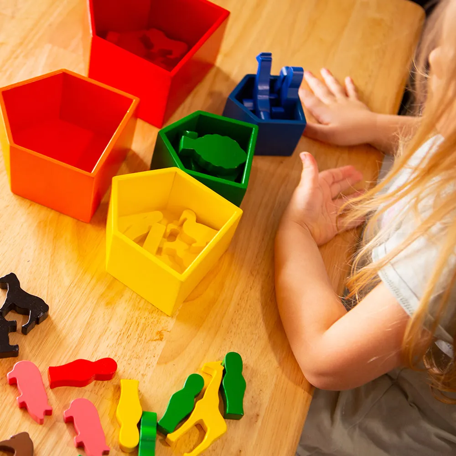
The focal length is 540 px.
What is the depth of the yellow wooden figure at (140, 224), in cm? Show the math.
Opposite edges: (118, 227), (163, 218)
Real size ≈ 5.7 cm
Apparent size = sqrt((163 - 118)^2 + (227 - 218)^2) = 46 px
Distance from the camera = focal length * real size / apparent size = 540 * 5.7 / 46 = 66.9 cm
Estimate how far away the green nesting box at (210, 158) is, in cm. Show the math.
Opposite edges: (155, 143), (251, 168)
Real size ≈ 13.4 cm
Apparent size = sqrt((251 - 155)^2 + (168 - 143)^2) = 99 px
Distance from the camera = focal length * real size / apparent size = 540 * 13.4 / 99 = 73.1 cm
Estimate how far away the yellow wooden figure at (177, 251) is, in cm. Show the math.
Opposite edges: (164, 241), (193, 260)
Real size ≈ 4.3 cm
Apparent size = sqrt((193 - 164)^2 + (260 - 241)^2) = 35 px
Distance from the camera = focal length * real size / apparent size = 540 * 4.3 / 35 = 66.3 cm
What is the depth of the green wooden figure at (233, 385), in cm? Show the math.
Opposite edges: (236, 352), (230, 419)
Real size ≈ 7.6 cm
Apparent size = sqrt((236 - 230)^2 + (419 - 352)^2) = 67 px
Distance from the camera = focal length * real size / apparent size = 540 * 7.6 / 67 = 61.3 cm
